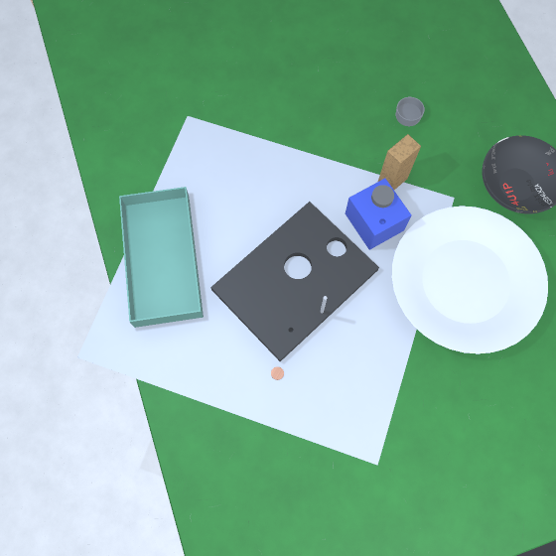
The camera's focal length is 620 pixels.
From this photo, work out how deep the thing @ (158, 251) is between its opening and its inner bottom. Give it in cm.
3
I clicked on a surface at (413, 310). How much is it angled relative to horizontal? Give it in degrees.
23
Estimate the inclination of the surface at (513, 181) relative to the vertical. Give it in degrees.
90
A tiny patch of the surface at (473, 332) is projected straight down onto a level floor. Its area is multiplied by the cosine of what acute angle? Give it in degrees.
20
